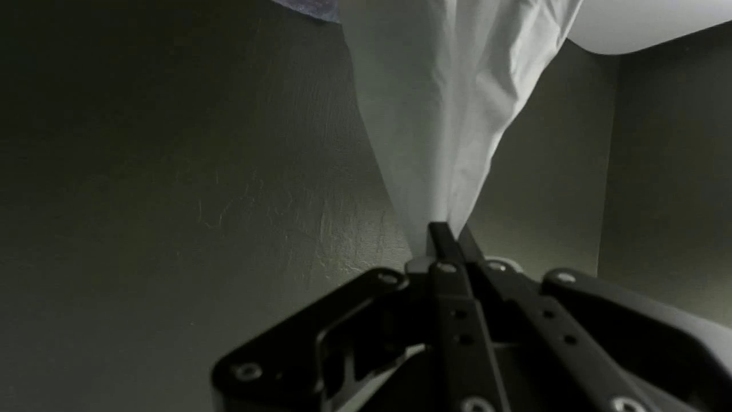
Operator: The spot at pixel (74, 167) or the spot at pixel (607, 26): which one is nearer the camera?
Robot: The spot at pixel (74, 167)
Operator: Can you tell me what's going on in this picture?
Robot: A black mechanical gripper is pinching the narrow end of a thin, wrinkled white sheet that looks like tissue or cloth. Behind it is a dark, scuffed surface, with a plain wall-like panel on the right. Parts of other pale objects show at the top edge.
Operator: Checking: how far is the tissue at (437, 114) from the spot at pixel (609, 180), in centimetres?
Robot: About 86.4 cm
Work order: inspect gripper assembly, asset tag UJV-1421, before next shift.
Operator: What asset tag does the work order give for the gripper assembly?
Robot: UJV-1421
Operator: Between the tissue at (437, 114) and the spot at pixel (53, 291), how much farther out is the latter, in centimetres?
Robot: About 26.8 cm
Operator: If you stretched a string from the spot at pixel (607, 26) straight to the spot at pixel (53, 291), how long would it be, in centimetres?
Robot: About 96.4 cm
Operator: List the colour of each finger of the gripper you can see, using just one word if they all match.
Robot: Black
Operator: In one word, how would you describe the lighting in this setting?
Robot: Dim
